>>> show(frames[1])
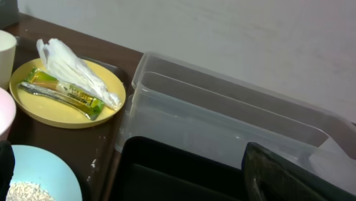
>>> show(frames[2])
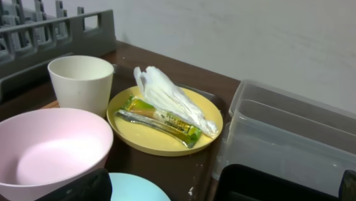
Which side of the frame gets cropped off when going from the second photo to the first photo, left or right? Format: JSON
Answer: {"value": "left"}
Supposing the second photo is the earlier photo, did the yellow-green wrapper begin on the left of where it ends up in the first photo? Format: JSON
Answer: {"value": "no"}
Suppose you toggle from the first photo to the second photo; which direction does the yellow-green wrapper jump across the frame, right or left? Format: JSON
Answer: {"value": "right"}
